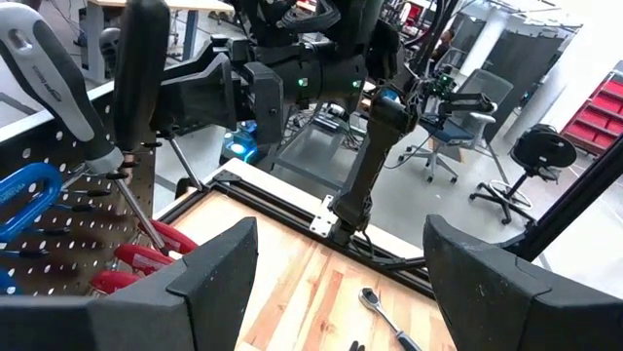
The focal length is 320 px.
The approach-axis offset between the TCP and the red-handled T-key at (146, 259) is 6.6in.
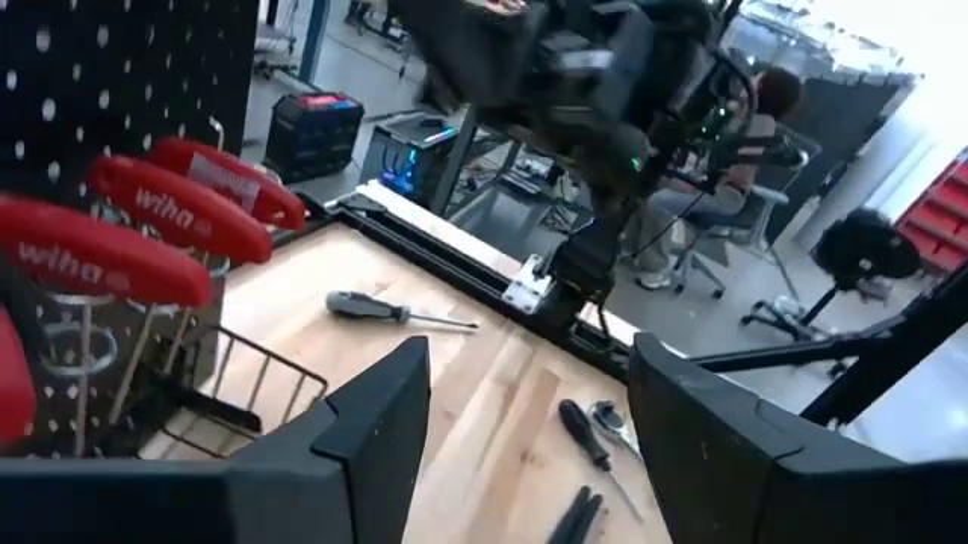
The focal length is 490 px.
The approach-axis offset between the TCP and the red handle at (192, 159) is 5.3in.
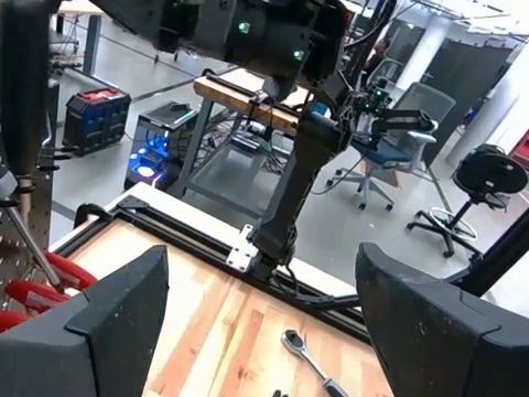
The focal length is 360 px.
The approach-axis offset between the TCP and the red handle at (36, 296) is 6.6in.
